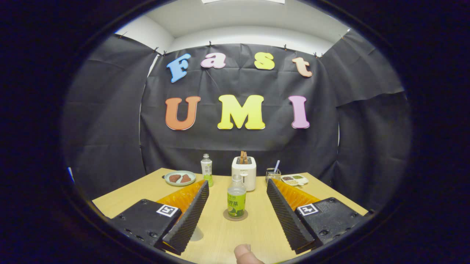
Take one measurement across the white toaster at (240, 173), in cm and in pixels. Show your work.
Actual size: about 11.9 cm
Opposite edges: (231, 173), (256, 173)
Size in the image = 256 - 231 = 25 px
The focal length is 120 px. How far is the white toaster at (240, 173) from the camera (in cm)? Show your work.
Depth = focal length * actual size / size in the image = 120 * 11.9 / 25 = 57.1 cm
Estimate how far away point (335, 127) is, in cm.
80.5
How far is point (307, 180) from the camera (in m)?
0.583
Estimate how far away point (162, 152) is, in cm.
81.2
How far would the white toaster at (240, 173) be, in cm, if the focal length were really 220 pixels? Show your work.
Depth = focal length * actual size / size in the image = 220 * 11.9 / 25 = 104.7 cm
